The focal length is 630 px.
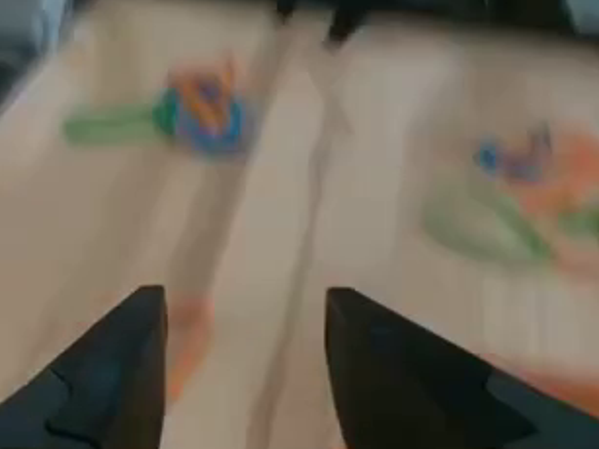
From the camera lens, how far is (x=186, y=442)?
0.914 feet

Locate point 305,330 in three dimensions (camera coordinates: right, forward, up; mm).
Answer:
(1, 329, -54)

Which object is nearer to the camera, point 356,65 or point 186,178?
point 186,178

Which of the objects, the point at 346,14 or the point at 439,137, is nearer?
the point at 346,14

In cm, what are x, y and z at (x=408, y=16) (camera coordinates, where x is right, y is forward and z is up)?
(8.8, 54.7, 17.3)

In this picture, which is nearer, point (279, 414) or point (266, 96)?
point (279, 414)

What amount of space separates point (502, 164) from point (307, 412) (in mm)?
224

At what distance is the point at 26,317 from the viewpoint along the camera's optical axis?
1.015 feet

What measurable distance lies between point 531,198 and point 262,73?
204 millimetres

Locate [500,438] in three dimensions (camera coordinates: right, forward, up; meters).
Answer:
(0.019, 0.066, -0.021)

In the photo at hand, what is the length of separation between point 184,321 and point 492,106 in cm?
28.6

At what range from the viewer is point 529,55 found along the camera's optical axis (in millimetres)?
537

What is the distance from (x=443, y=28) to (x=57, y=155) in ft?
1.100

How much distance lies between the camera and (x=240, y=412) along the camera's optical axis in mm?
292

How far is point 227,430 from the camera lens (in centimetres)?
28.6

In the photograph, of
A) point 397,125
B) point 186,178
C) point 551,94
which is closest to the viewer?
point 186,178

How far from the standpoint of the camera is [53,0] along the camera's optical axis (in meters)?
0.480

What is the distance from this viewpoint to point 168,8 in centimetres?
53.6

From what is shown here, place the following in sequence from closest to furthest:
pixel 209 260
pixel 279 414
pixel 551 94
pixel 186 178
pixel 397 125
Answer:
pixel 279 414
pixel 209 260
pixel 186 178
pixel 397 125
pixel 551 94

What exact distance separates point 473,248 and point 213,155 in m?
0.166

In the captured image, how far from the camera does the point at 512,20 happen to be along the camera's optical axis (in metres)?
0.543

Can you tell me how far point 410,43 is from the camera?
533 millimetres

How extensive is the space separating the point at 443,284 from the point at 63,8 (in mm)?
356
